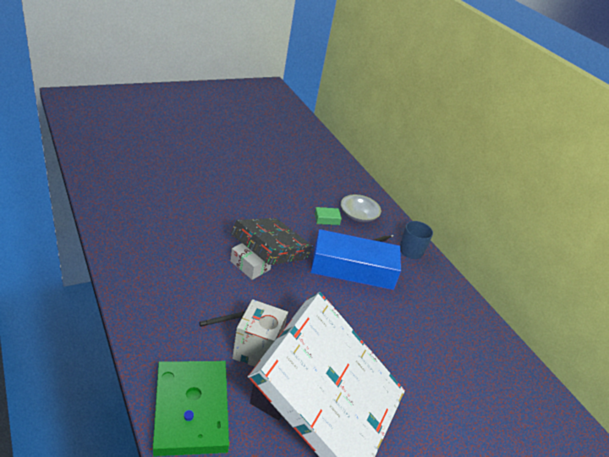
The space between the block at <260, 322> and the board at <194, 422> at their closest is 2.2 cm.
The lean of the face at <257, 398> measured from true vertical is 0 deg.
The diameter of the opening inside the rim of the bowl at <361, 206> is 7.7 cm.
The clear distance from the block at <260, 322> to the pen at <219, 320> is 2.6 cm.
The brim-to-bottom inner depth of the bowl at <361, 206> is 2.1 cm.
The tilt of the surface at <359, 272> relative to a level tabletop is 90 deg.
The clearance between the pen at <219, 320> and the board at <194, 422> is 7.8 cm.
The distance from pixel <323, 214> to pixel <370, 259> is 17.5 cm.
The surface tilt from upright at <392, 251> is 90 deg.
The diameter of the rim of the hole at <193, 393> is 2.1 cm.
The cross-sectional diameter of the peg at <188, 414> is 1.3 cm.
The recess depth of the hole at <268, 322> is 2.7 cm.
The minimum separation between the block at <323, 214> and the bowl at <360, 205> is 0.6 cm.
